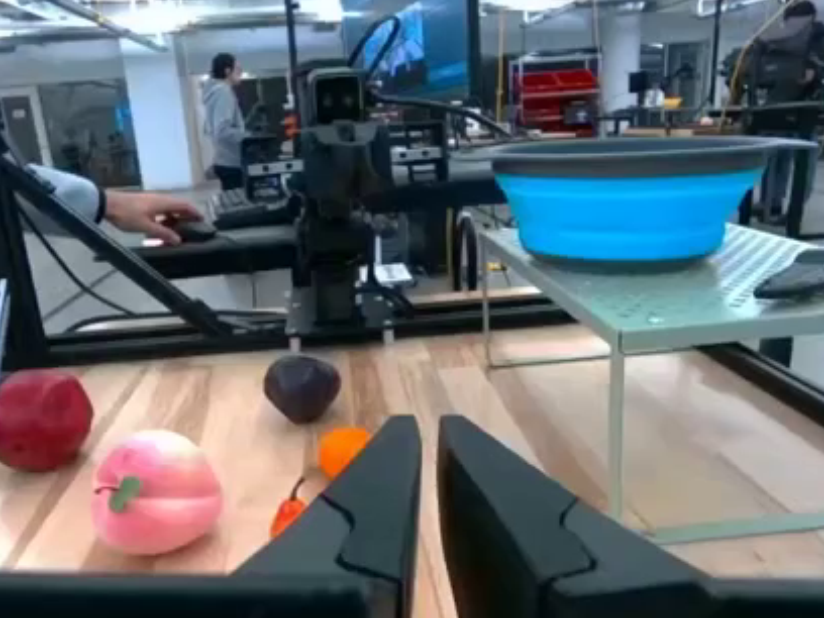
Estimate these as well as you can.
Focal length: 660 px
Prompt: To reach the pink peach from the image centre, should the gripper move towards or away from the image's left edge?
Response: towards

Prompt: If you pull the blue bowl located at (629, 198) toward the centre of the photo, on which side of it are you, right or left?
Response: left

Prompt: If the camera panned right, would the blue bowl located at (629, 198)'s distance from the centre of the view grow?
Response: no

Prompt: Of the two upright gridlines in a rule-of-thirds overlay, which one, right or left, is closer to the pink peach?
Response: left

